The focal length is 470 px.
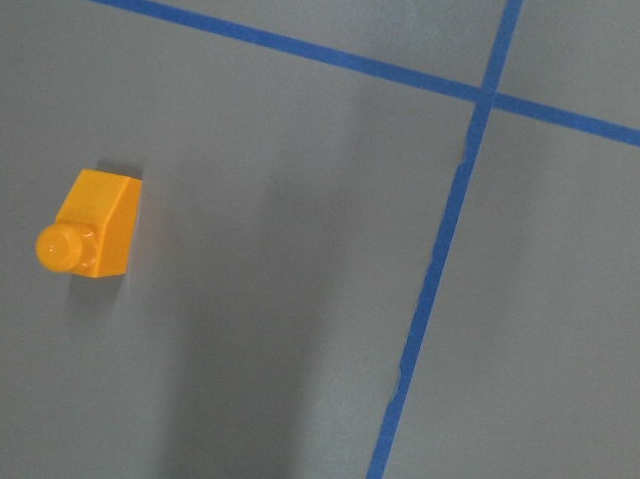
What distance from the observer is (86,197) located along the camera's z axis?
0.932 ft

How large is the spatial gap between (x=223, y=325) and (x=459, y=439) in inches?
6.61

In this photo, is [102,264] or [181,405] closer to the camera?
[102,264]

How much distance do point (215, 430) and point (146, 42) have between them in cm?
25.8

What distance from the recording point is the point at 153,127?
31.0cm

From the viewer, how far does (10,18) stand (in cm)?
31.4

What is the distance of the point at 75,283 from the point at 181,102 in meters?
0.14

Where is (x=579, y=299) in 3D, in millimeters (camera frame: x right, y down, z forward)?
(163, 38, 297)

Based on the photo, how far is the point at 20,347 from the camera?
316 mm

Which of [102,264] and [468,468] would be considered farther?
[468,468]

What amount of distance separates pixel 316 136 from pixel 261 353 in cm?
14.5

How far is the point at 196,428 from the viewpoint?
310 mm

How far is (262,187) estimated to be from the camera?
0.31 meters

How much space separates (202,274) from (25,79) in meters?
0.18

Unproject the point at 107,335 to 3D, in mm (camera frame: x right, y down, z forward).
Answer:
(-140, 63, 313)

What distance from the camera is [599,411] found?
0.30 meters

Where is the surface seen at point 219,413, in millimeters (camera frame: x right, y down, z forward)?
(-66, 113, 309)

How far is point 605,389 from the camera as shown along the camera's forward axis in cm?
29.7

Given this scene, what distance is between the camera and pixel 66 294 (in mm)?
314

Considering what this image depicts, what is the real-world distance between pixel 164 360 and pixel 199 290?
5.1cm
